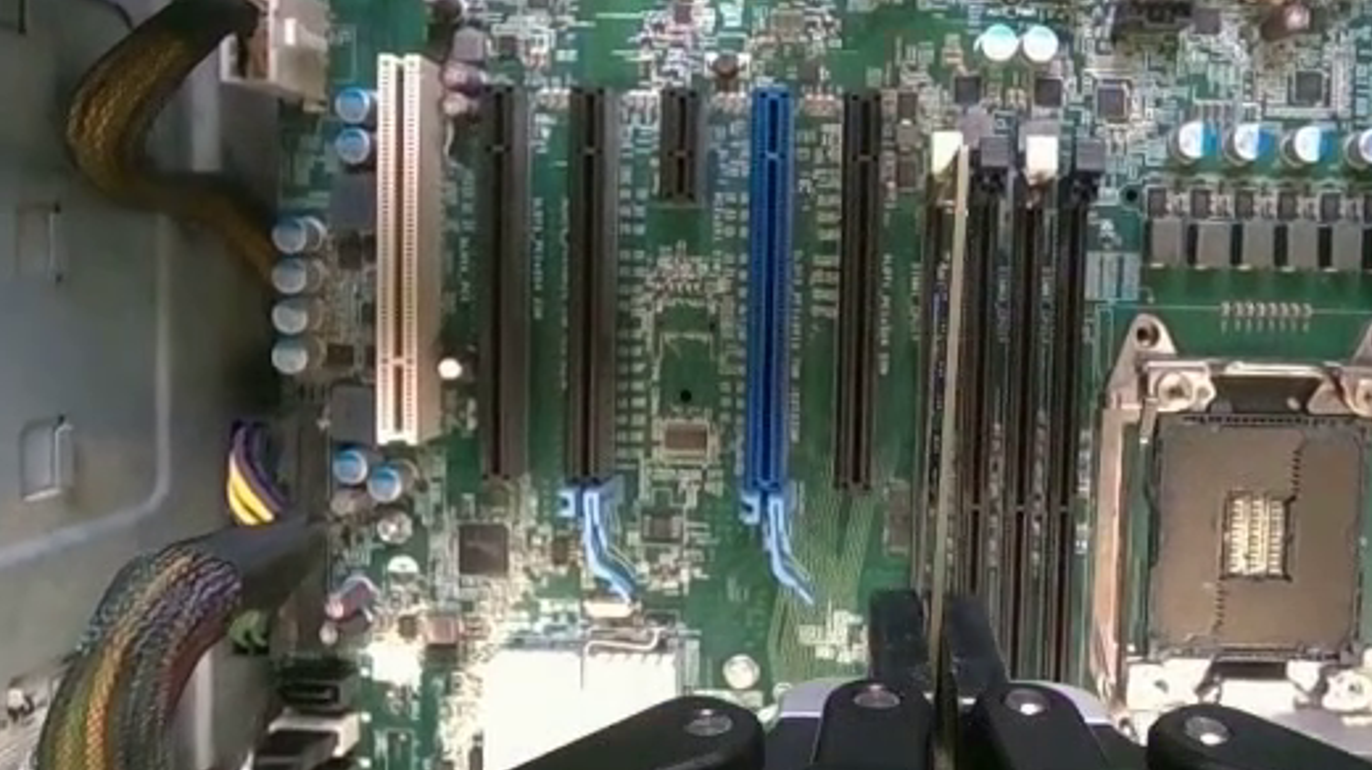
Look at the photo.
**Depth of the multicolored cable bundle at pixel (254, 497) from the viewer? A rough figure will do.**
about 20 centimeters

